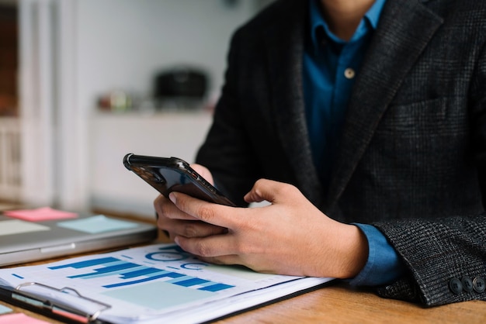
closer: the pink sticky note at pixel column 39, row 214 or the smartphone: the smartphone
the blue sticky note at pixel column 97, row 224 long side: 8.8 cm
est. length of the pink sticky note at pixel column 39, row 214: 8.6 cm
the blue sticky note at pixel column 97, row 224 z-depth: 96.3 cm
